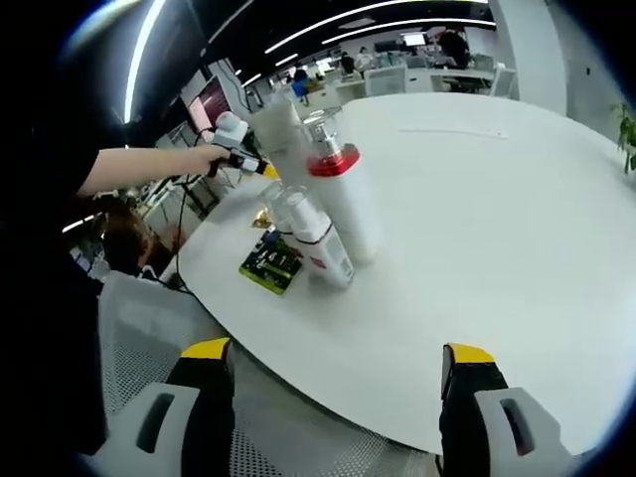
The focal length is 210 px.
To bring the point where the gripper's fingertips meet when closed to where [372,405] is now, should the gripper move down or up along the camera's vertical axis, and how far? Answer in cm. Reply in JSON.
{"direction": "down", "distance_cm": 8.0}

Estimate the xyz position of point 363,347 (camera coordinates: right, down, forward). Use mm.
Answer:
(29, 94, 178)

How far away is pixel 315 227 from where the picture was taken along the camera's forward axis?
6.48 inches

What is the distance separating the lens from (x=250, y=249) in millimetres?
340

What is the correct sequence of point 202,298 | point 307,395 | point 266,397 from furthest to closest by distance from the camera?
point 202,298, point 266,397, point 307,395

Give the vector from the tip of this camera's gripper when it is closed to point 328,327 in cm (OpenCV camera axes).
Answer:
(-1.5, 2.7, 7.6)

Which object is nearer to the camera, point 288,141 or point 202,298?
point 288,141

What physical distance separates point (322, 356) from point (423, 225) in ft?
0.638

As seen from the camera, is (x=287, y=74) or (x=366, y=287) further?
(x=287, y=74)

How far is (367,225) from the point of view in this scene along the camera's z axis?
0.197 m

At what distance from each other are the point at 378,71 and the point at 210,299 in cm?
191.2

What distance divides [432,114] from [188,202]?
1.940 metres

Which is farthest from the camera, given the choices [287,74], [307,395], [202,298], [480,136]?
[287,74]

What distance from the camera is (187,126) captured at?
10.702 ft

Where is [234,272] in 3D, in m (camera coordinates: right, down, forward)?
(-0.162, 0.043, 0.316)

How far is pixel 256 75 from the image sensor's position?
11.862ft

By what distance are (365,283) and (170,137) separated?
5.423 m

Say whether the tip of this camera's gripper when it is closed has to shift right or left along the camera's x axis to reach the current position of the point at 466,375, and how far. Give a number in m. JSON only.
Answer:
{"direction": "right", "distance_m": 0.045}

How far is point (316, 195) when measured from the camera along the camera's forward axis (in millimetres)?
164

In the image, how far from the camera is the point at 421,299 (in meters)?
0.188

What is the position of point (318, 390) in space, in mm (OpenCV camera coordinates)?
(-13, 133, 161)

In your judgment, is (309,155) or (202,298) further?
(202,298)

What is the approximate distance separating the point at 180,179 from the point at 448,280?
86.2cm

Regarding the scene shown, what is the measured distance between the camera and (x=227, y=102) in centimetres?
49.9

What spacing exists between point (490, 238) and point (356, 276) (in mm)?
170

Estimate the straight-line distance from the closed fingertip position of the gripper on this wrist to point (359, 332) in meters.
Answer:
0.069

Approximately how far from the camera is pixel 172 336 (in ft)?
0.687
